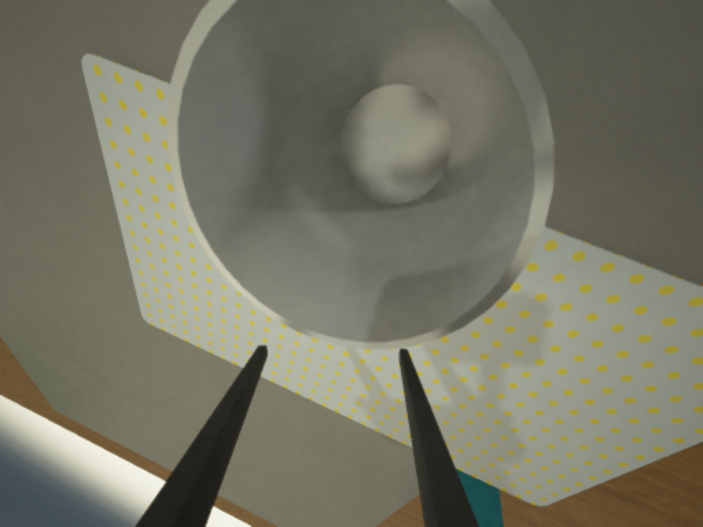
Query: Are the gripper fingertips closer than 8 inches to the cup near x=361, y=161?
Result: yes
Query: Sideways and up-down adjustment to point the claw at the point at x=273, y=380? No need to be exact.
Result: left 3 inches / down 6 inches
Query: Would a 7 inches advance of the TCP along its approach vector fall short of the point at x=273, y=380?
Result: no
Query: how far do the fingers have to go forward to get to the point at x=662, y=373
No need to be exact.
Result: approx. 1 inch
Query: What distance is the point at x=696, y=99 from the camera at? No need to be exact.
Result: approx. 4 inches
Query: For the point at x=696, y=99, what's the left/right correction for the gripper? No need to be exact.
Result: right 6 inches
